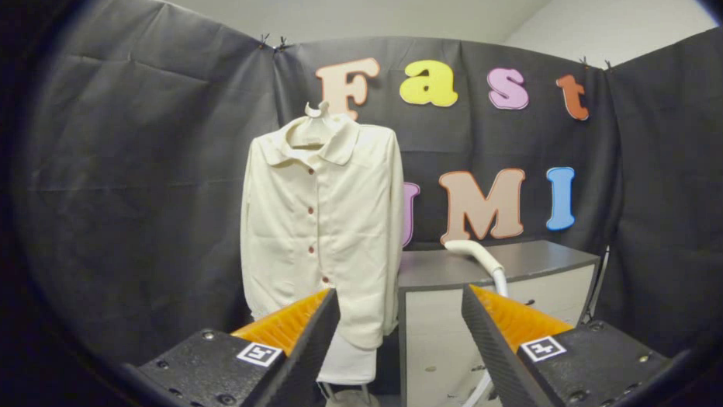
- Next: point (223, 216) or the low cabinet at (523, 261), which is closer to the camera? Answer in a sentence.
- In the comparison between point (223, 216) and the low cabinet at (523, 261), the closer to the camera is the low cabinet at (523, 261).
- What's the range from the camera to point (285, 342)? Tell me briefly.
- Point (285, 342) appears at a camera distance of 9.5cm.
- nearer the camera? the cream button-up shirt at (322, 223) or point (582, 143)
Answer in a sentence.
- Out of the cream button-up shirt at (322, 223) and point (582, 143), closest to the camera is the cream button-up shirt at (322, 223).
- How far back from the lens is point (580, 54)? Tell me briefly.
- Point (580, 54) has a depth from the camera of 83.7cm.
